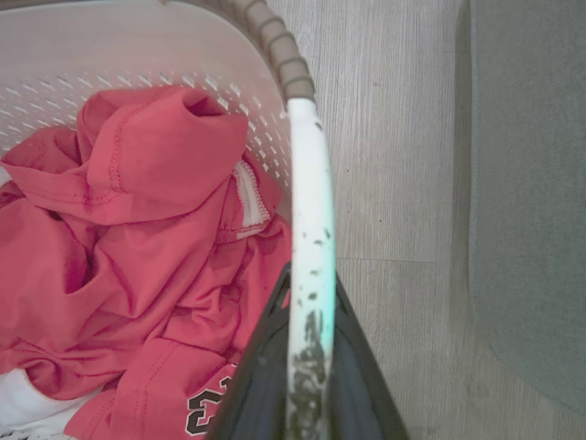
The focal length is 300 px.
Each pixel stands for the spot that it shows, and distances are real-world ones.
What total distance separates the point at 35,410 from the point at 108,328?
61 millimetres

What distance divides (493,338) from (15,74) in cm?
41.6

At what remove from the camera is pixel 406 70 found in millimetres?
462

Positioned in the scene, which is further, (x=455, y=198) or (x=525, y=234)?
(x=455, y=198)

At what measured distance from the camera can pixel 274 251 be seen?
8.15 inches

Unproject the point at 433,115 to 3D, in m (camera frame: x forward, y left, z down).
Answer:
(0.451, -0.215, -0.160)

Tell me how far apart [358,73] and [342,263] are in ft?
0.99

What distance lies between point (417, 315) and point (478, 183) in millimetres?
227

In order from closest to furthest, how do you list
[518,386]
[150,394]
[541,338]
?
[150,394], [541,338], [518,386]

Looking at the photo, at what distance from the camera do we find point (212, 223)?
0.590ft

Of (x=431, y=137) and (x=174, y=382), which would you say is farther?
(x=431, y=137)

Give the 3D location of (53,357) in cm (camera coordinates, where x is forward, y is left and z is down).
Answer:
(18.6, 14.6, 8.4)

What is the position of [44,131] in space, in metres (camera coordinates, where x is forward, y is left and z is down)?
(0.199, 0.162, -0.058)

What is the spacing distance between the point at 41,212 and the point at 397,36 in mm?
512

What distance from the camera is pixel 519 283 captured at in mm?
237

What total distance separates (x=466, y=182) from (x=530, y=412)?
34.1cm

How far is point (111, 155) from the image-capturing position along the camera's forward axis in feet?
0.47

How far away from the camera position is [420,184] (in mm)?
446

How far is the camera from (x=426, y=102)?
454mm

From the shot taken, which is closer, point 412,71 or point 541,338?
point 541,338

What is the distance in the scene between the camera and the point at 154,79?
0.16 metres

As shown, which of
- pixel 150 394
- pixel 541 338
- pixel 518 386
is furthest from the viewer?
pixel 518 386

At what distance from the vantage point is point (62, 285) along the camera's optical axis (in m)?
0.17
